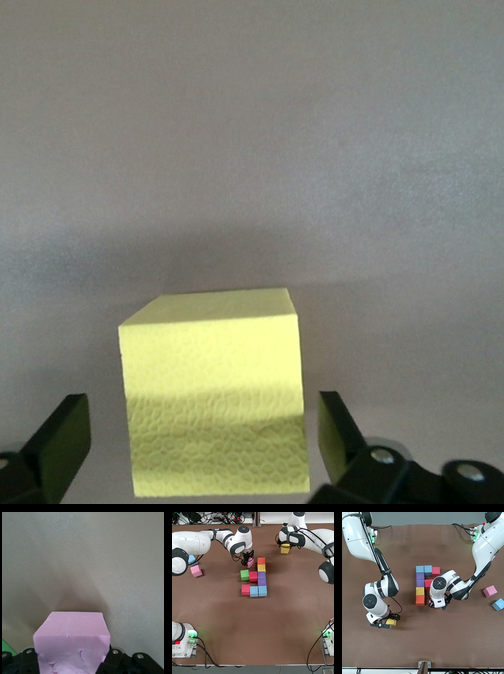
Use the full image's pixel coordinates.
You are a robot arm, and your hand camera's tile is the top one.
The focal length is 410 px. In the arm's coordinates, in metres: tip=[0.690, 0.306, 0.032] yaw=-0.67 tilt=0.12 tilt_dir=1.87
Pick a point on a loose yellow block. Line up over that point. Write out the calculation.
Loose yellow block: at (213, 416)
Spot straight below the gripper: (203, 401)
Gap right in the picture ≈ 0.008 m
Gap up in the picture ≈ 0.008 m, after correcting for the viewing angle (in raw pixels, the point is below the landing spot)
Picture right, in the arm's axes = (cos(yaw), sin(yaw)) = (cos(-0.67), sin(-0.67)) = (0.784, -0.621)
Picture up, in the arm's axes = (-sin(yaw), cos(yaw)) = (0.621, 0.784)
Move = gap right × picture right + gap up × picture up = 0.008 × (0.784, -0.621) + 0.008 × (0.621, 0.784) = (0.011, 0.001) m
New position = tip + move = (0.690, 0.306) + (0.011, 0.001) = (0.701, 0.307) m
Distance to move = √(0.011² + 0.001²) = 0.011 m
Lined up before the move (within 0.02 m)? 0.011 < 0.02, so yes
